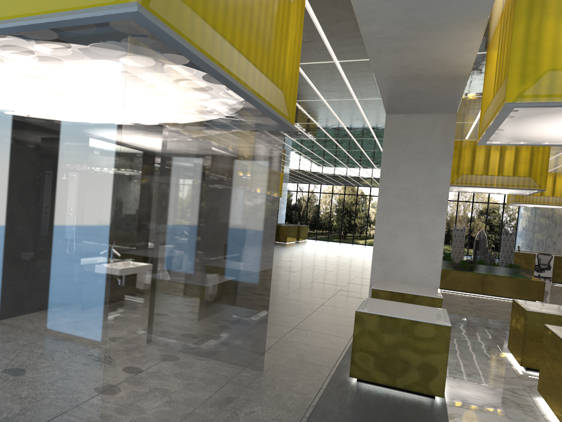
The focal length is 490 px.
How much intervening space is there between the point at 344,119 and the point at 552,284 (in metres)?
17.8

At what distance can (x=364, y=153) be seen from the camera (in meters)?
26.9

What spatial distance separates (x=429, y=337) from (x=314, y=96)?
8530 millimetres

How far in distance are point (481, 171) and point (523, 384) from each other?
12.8 metres

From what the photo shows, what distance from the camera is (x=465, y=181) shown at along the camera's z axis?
21.1 m

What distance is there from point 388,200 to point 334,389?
7208mm

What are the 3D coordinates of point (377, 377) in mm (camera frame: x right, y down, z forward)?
(1396, 2529, 7961)

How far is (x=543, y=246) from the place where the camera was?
39.2 m

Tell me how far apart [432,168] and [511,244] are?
11406 mm

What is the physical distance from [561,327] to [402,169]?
5987 mm

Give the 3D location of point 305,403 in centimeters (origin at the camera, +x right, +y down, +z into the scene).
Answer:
(30, 261, 687)

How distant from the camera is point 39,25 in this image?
11.5 ft

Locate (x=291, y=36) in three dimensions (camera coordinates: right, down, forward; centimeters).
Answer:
(13, -253, 743)

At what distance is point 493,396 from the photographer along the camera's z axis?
8492 millimetres

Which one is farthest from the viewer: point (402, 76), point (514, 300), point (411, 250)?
point (411, 250)

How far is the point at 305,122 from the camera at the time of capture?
18678mm

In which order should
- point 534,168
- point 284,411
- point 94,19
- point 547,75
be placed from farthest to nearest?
1. point 534,168
2. point 547,75
3. point 284,411
4. point 94,19

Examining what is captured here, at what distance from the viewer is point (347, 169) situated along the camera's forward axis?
3563cm

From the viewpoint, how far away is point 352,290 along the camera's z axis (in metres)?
18.7

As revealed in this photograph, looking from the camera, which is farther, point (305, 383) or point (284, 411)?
point (305, 383)

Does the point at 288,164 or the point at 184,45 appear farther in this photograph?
the point at 288,164

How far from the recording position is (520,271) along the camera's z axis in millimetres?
21222

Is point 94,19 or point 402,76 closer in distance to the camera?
point 94,19
